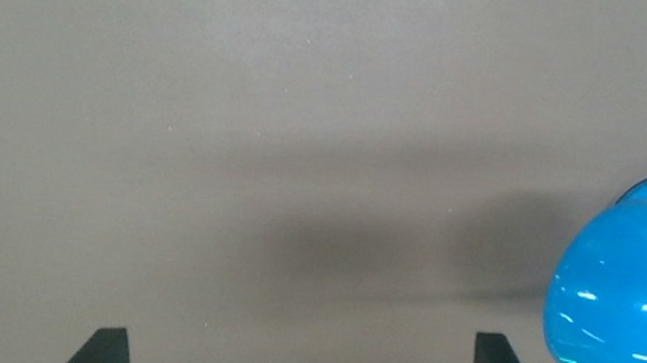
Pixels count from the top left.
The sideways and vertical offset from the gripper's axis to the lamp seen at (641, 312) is 16.7 centimetres to the right and 5.2 centimetres down.
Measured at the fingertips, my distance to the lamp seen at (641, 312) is 22.2 centimetres.
